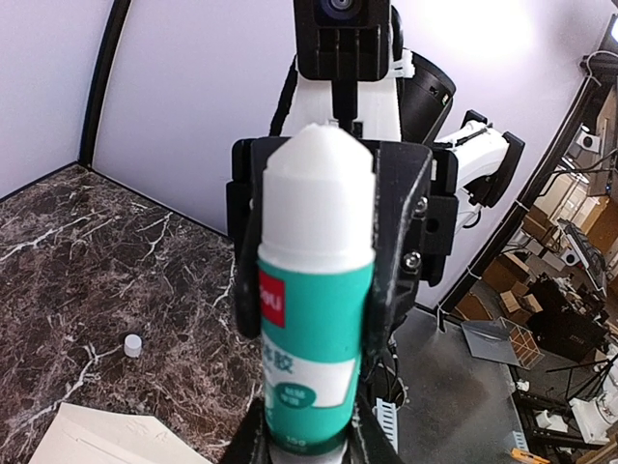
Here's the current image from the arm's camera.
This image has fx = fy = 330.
| the point at (37, 340) distance from lens | 32.5 cm. |
| the point at (78, 159) distance from lens | 72.2 cm. |
| the point at (408, 20) distance from lens | 51.7 cm. |
| the point at (450, 57) distance from lens | 53.5 cm. |
| the point at (58, 387) distance from lens | 29.7 cm. |
| the point at (552, 52) distance from lens | 47.8 cm. |
| the point at (76, 111) depth (from camera) | 63.1 cm. |
